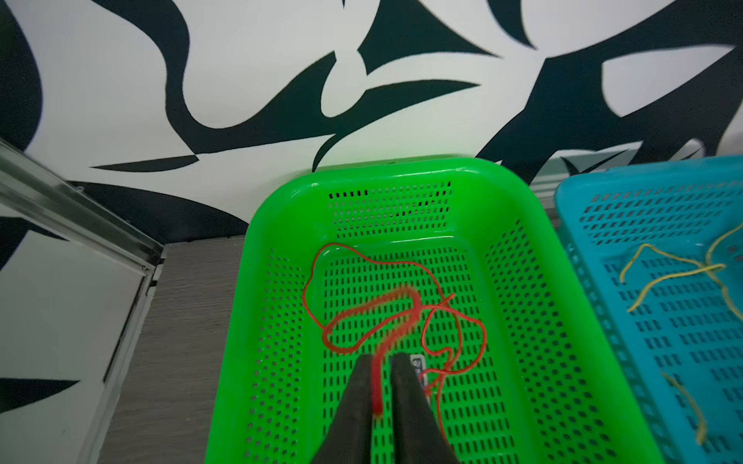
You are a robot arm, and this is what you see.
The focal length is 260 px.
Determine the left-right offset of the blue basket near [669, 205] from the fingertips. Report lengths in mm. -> I'd say 293 millimeters right.
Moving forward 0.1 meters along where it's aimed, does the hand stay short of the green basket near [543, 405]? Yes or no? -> no
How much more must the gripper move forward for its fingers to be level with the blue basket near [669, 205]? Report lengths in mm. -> Estimated 178 millimeters.
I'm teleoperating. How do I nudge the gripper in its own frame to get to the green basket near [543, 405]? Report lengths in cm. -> Move 13.5 centimeters right, 13.3 centimeters down and 6.4 centimeters forward.
